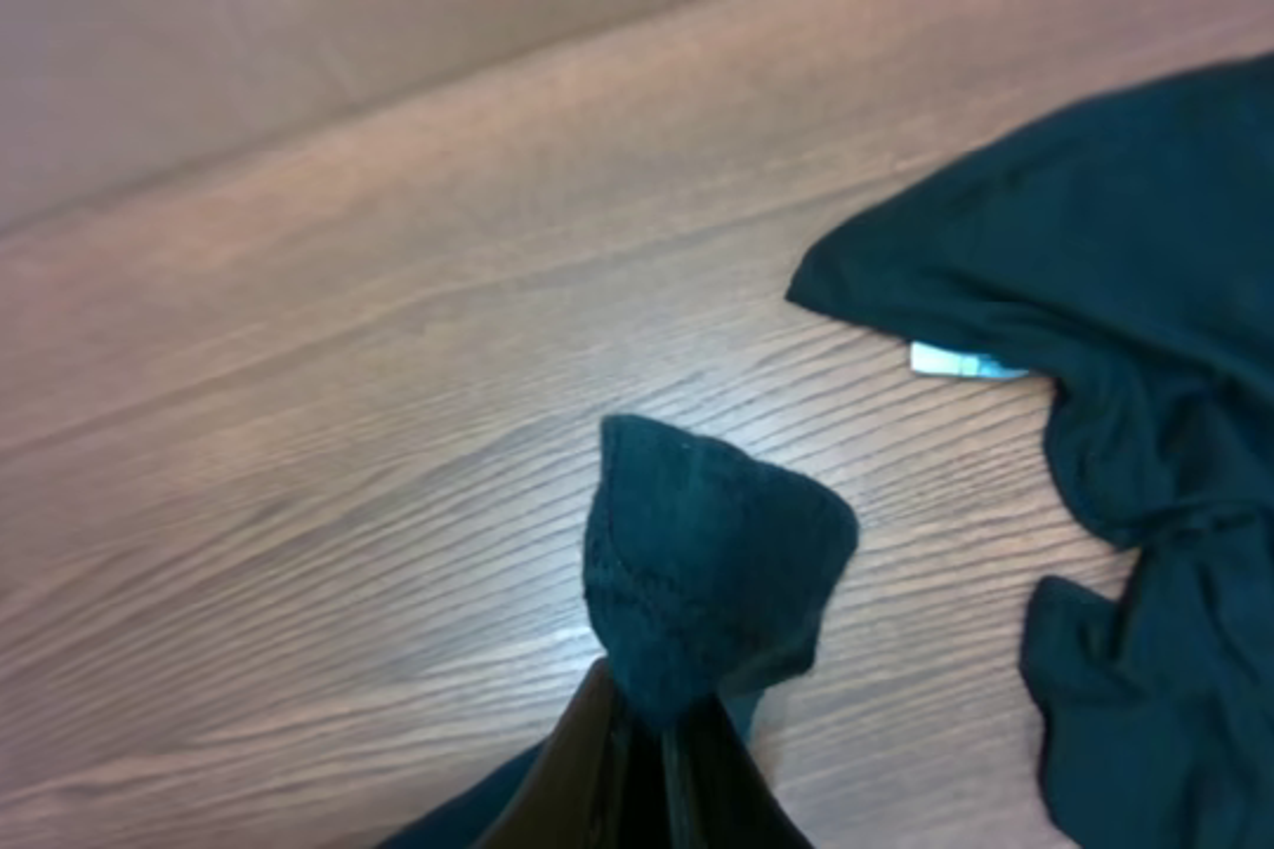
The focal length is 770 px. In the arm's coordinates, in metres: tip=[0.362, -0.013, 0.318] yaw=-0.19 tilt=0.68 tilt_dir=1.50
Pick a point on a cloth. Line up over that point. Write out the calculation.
Cloth: at (1152, 251)
Spot straight below the gripper: (708, 636)
Offset right in the picture ≈ 0.241 m
Offset up in the picture ≈ 0.200 m
Picture right, in the arm's axes = (cos(yaw), sin(yaw)) = (cos(-0.19), sin(-0.19)) = (0.982, -0.189)
Picture up, in the arm's axes = (-sin(yaw), cos(yaw)) = (0.189, 0.982)
Move = offset right · picture right + offset up · picture up = 0.241 · (0.982, -0.189) + 0.200 · (0.189, 0.982) = (0.274, 0.151) m
New position = tip + move = (0.362, -0.013) + (0.274, 0.151) = (0.636, 0.138) m
Length of the move = √(0.274² + 0.151²) = 0.313 m
Already lined up (within 0.02 m)? 0.313 ≥ 0.02, so no
